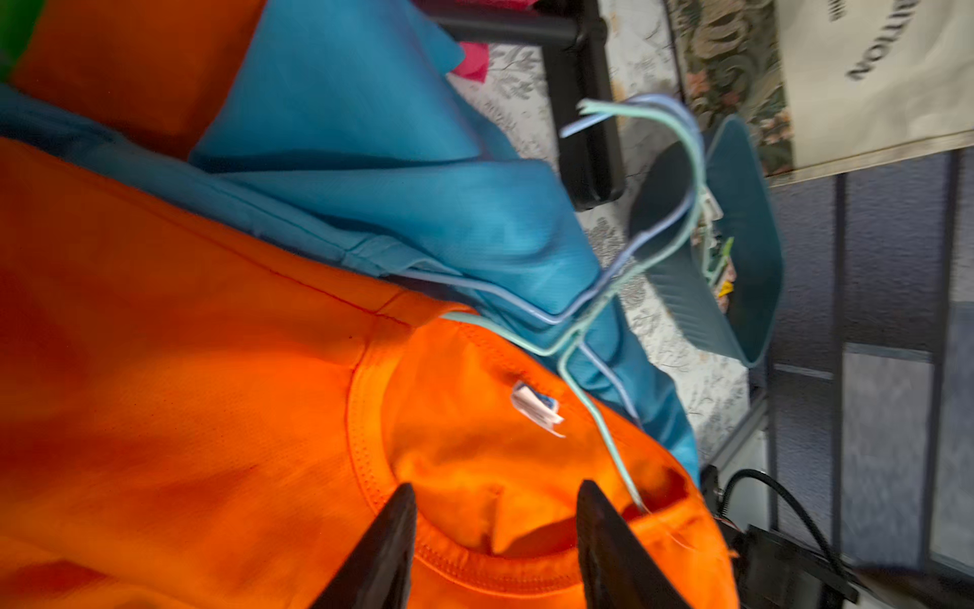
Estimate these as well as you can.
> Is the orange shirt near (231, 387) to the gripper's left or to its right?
My answer: left.
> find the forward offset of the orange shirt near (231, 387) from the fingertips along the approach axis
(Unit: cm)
The orange shirt near (231, 387): 3.5 centimeters.
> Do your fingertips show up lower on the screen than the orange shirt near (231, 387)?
Yes.
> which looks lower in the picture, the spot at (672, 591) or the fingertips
The spot at (672, 591) is lower in the picture.
